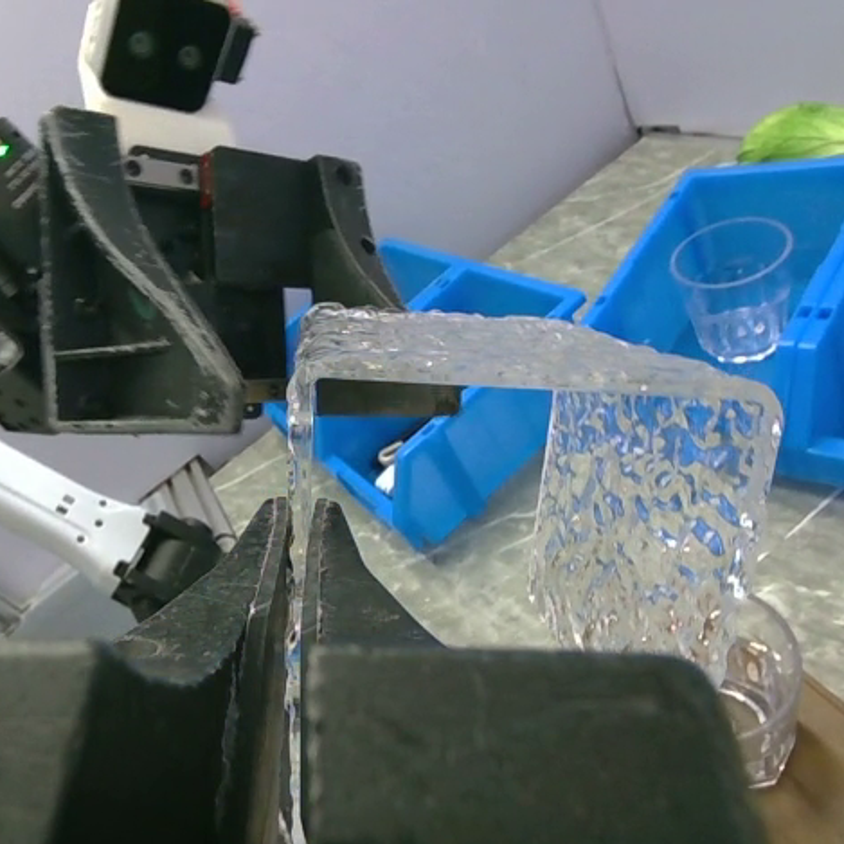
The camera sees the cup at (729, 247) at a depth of 60 cm.
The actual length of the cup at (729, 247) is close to 12 cm.
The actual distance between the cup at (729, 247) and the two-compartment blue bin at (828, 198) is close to 8 cm.
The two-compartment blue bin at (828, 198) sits 55 cm from the camera.
